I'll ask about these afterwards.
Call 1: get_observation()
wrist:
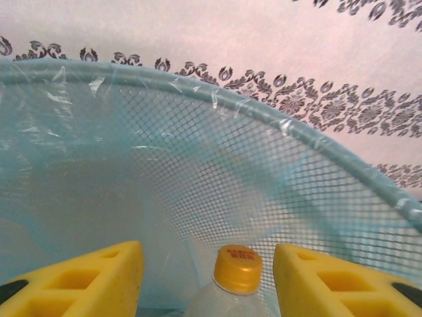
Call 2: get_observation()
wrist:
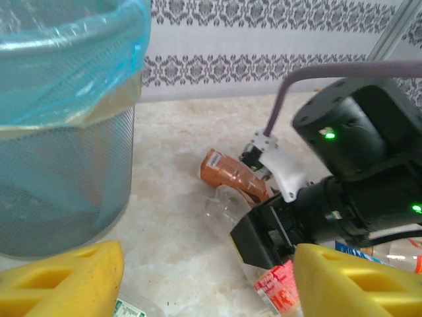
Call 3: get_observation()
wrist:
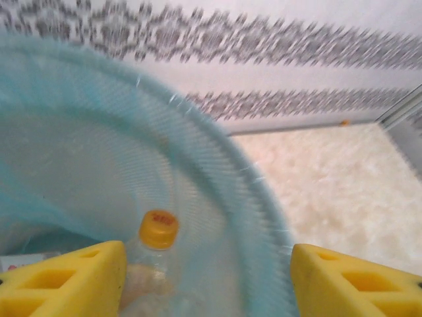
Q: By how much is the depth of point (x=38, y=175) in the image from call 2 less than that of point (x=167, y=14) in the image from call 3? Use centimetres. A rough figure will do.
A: 7 centimeters
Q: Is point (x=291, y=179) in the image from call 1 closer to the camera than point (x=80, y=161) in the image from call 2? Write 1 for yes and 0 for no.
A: 1
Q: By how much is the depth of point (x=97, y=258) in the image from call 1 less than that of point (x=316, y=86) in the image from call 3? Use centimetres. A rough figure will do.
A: 43 centimeters
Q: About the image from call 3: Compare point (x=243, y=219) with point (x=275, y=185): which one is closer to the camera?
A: point (x=243, y=219)
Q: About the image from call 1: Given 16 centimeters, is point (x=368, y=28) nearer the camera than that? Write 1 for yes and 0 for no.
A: 0
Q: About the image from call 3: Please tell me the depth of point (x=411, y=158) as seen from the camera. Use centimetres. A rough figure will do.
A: around 72 centimeters
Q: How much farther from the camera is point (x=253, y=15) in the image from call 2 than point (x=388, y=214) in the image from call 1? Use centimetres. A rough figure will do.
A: 44 centimeters
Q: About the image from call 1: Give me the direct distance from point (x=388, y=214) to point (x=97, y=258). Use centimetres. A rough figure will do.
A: around 12 centimeters
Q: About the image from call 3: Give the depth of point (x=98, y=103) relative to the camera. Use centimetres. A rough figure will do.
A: around 16 centimeters
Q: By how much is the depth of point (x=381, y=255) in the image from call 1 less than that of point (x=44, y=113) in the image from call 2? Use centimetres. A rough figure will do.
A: 5 centimeters
